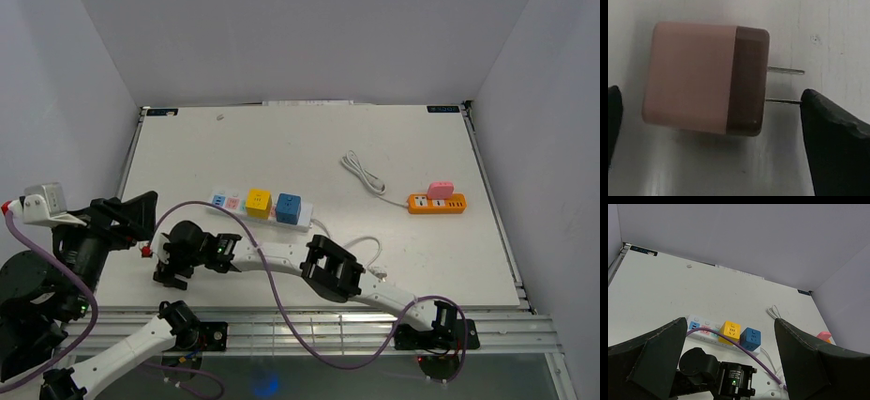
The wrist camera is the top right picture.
How much distance separates the camera from the pink-and-brown plastic cube plug at 706,78?
0.131 m
Can you tell me whether point 645,134 or point 825,190 is closer to the camera?
point 825,190
Tell me the distance between the camera and point 790,182.
0.156 m
What distance is point 779,171 from the camera at?
0.156 m
